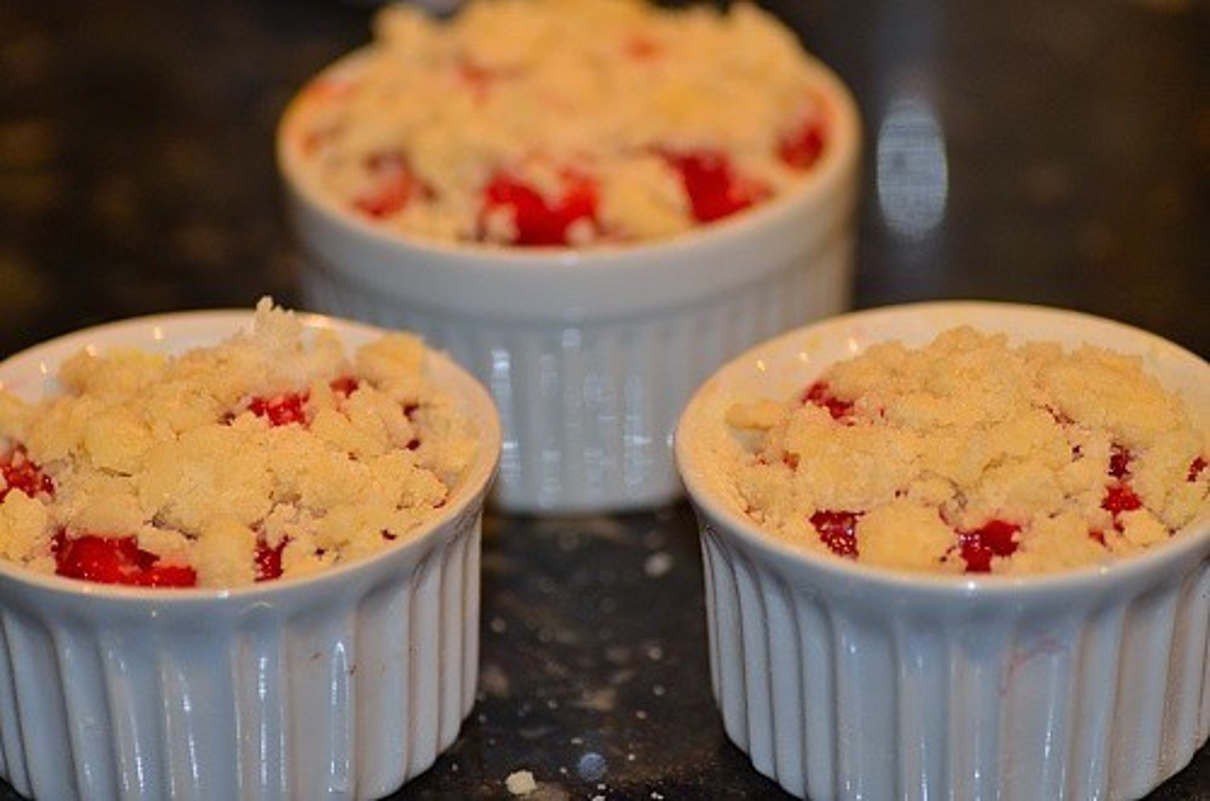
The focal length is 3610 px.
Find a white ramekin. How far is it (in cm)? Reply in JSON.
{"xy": [594, 315], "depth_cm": 61.1}
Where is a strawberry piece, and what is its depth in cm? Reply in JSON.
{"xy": [117, 562], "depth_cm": 52.0}
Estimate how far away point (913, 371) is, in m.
0.55
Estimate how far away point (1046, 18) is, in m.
0.79
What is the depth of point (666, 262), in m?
0.61
